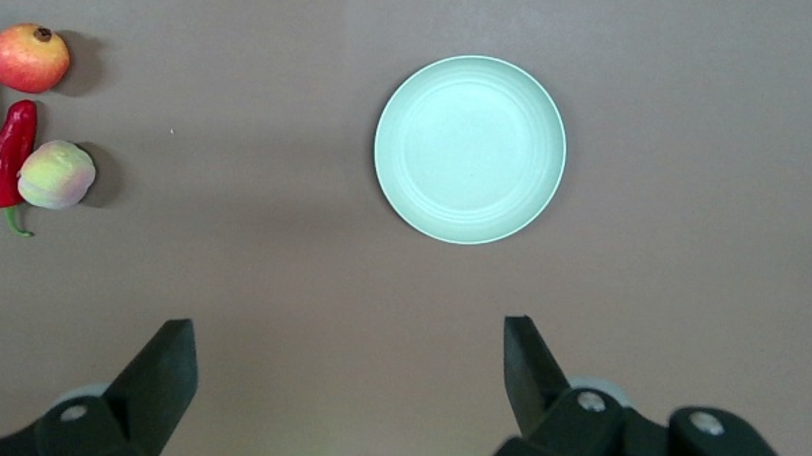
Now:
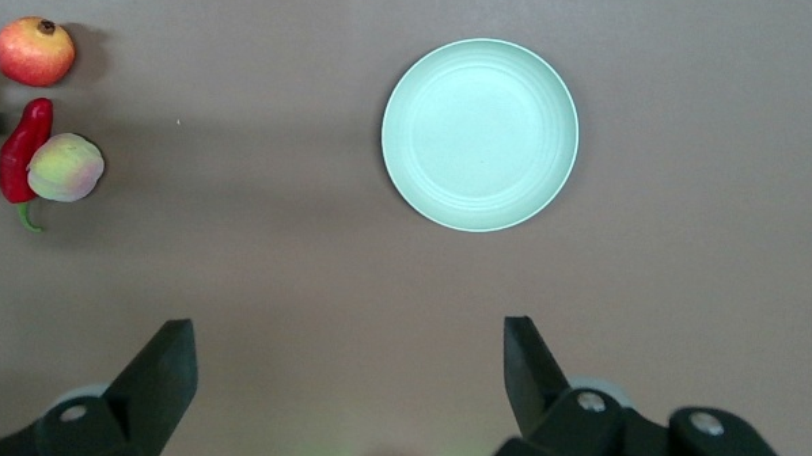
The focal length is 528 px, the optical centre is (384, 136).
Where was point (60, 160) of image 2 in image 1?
[51, 167]
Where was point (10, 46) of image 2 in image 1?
[5, 53]
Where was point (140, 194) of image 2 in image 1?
[131, 202]
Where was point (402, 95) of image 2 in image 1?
[395, 109]
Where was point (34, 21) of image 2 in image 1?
[30, 27]
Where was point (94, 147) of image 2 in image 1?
[86, 154]
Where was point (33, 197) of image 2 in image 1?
[21, 202]
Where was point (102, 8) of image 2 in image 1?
[99, 17]
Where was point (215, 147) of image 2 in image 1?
[208, 156]
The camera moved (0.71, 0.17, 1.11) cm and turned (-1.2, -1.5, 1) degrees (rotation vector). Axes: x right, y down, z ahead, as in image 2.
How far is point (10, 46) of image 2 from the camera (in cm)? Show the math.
Match in image 1: (5, 53)
Lens distortion: small
Corrected for the turn = (5, 53) rotated by (1.2, 1.5, -1) degrees = (23, 50)
Shift in x = 23 - 10 = 13 px
Pixels from centre = 23 - 384 = -361 px
Depth = (focal length * move right - pixels from centre * move ahead) / shift = (528 * 0.71 - (-361) * 1.11) / 13 = (374.88 - (-400.71)) / 13 = 775.59 / 13 = 59.7 cm
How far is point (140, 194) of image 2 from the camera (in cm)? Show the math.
Match in image 1: (131, 202)
Lens distortion: small
Corrected for the turn = (131, 202) rotated by (1.2, 1.5, -1) degrees = (149, 194)
Shift in x = 149 - 140 = 9 px, too small to triangulate
Depth ≈ 67.0 cm
